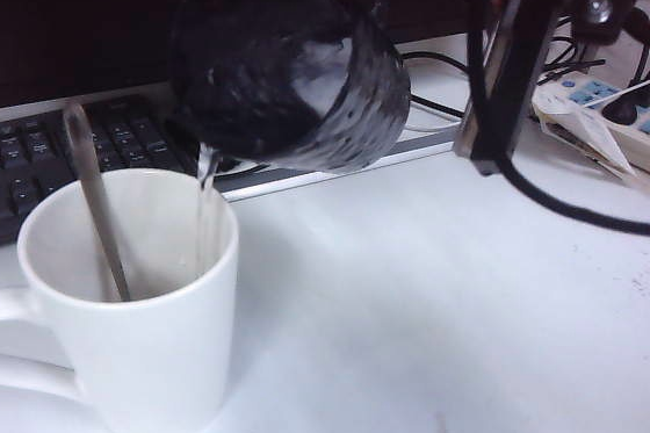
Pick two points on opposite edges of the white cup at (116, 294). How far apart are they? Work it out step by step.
Real size ≈ 12.1 cm
Edges: (72, 398), (169, 172)
Apparent size = √((169 - 72)² + (398 - 172)²) = 246 px
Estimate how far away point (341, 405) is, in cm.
29.9
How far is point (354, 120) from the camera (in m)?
0.200
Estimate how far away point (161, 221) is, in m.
0.256
